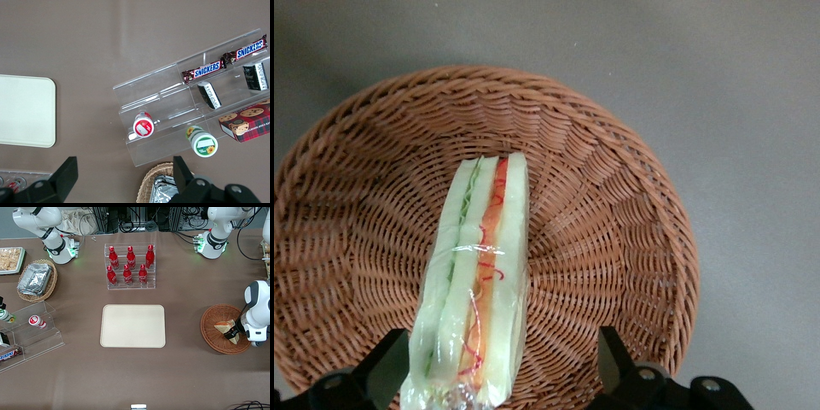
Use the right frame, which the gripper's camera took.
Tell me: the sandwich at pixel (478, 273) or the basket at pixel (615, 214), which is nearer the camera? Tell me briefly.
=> Looks like the sandwich.
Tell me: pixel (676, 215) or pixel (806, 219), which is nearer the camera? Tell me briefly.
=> Looks like pixel (676, 215).
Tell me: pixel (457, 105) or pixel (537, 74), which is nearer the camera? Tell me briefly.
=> Looks like pixel (457, 105).
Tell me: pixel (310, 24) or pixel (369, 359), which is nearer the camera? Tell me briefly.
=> Looks like pixel (369, 359).
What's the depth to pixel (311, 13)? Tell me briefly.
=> It's about 23.8 cm away.
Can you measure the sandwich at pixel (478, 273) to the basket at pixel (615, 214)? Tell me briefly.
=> Somewhere around 12.0 cm.
